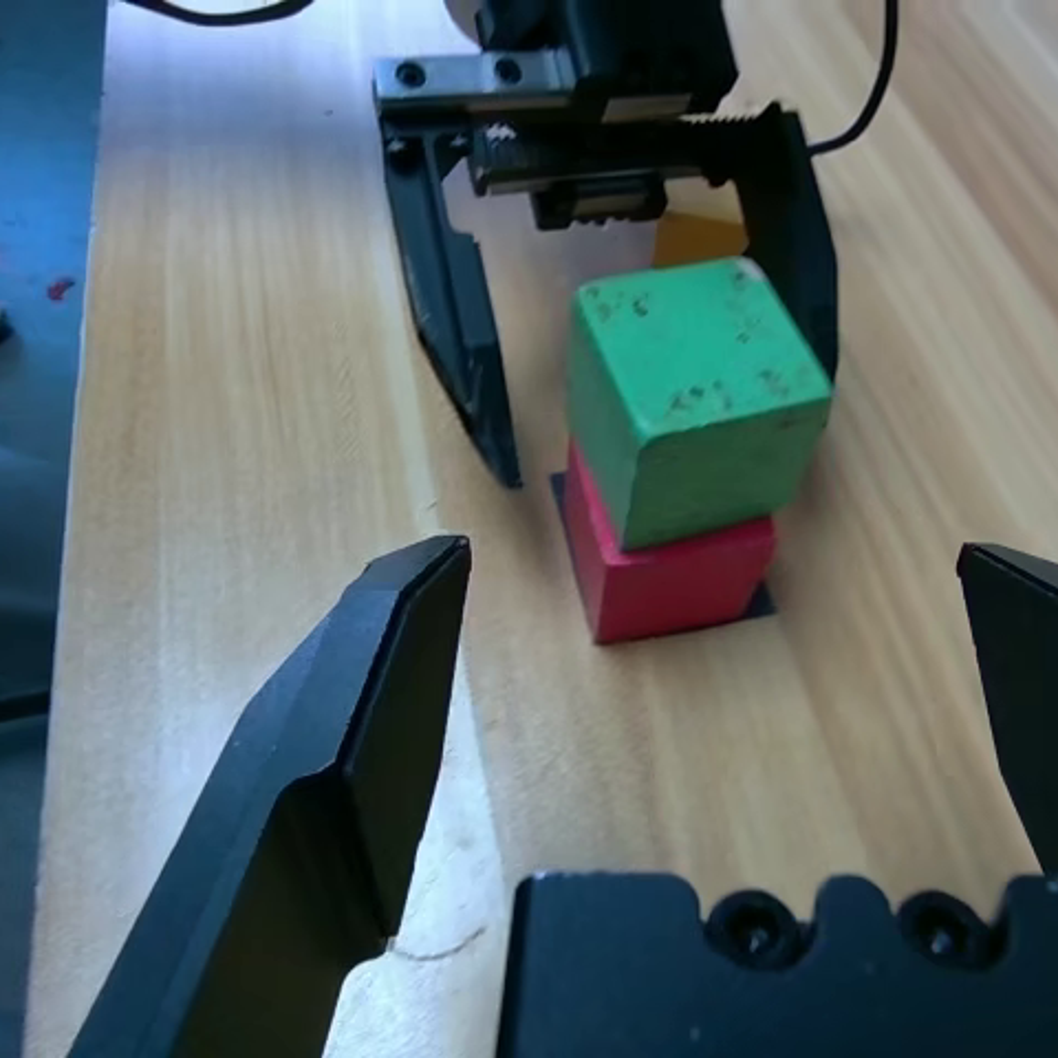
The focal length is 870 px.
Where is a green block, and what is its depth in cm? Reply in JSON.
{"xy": [702, 400], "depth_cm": 16.1}
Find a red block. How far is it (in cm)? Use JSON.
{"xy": [666, 569], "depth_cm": 19.2}
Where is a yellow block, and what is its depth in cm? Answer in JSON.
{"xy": [702, 234], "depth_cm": 25.8}
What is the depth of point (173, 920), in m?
0.07
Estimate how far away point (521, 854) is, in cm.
18.8
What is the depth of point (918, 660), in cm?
22.6
